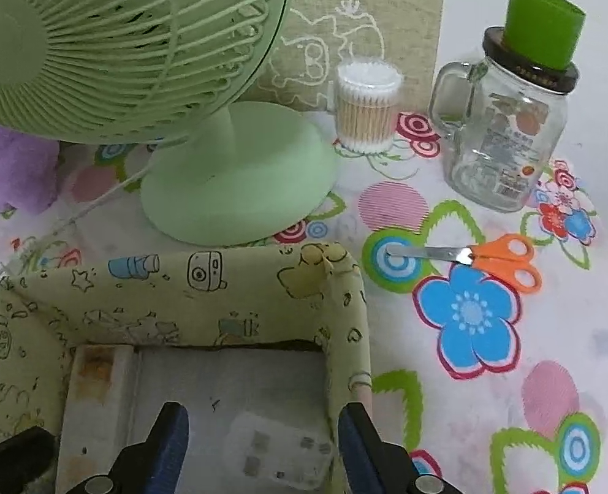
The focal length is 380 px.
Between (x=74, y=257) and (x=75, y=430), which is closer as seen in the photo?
(x=75, y=430)

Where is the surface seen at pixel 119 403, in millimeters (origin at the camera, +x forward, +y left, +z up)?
(187, 107, -89)

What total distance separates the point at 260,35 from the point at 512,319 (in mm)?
236

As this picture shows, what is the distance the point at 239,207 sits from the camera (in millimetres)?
286

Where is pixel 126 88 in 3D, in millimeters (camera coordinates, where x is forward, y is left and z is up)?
(134, 69, 69)

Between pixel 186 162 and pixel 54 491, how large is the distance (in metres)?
0.27

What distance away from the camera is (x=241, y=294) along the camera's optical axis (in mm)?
169

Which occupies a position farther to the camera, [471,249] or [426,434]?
[471,249]

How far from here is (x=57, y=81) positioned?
0.12m

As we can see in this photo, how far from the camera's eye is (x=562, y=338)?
22.9 centimetres

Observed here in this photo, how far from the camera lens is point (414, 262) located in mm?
269

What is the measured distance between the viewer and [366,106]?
295 mm

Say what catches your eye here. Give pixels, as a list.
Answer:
- glass jar (510, 137)

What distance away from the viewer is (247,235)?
0.934ft

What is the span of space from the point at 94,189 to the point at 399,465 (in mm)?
368

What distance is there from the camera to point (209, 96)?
167 millimetres

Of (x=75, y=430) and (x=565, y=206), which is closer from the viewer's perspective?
(x=75, y=430)

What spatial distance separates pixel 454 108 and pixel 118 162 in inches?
12.87
